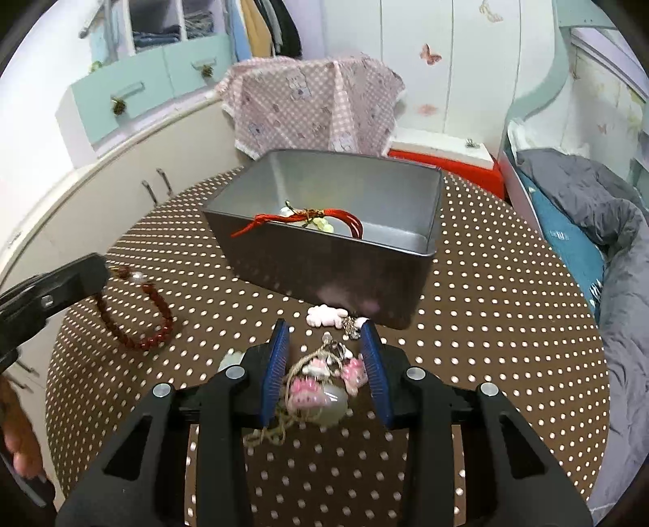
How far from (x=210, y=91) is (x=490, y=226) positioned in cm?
106.9

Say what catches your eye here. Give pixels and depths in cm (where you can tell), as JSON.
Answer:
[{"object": "grey metal box", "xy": [325, 268], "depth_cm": 13.6}, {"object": "dotted tablecloth", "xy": [507, 324], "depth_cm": 14.1}, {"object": "red bead bracelet", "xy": [140, 320]}]

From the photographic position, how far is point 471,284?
0.550 ft

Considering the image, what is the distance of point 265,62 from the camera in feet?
2.607

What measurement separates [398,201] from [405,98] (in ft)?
4.578

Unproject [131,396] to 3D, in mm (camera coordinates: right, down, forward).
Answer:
(-139, 95, 125)

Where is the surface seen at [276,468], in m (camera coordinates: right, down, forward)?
(-0.024, 0.108, 0.100)

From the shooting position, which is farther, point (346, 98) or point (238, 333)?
point (346, 98)

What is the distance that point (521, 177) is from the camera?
83.8cm

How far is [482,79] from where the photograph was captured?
0.871m

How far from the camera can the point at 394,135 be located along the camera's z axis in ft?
3.903

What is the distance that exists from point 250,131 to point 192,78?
13.76 inches

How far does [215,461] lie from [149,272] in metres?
0.225

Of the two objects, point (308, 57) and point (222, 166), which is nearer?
point (222, 166)

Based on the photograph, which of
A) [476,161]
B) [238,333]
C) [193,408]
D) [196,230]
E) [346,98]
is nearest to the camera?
[193,408]

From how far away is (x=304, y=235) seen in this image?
0.406 feet

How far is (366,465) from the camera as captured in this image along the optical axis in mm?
99

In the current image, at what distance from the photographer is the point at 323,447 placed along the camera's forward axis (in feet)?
0.352
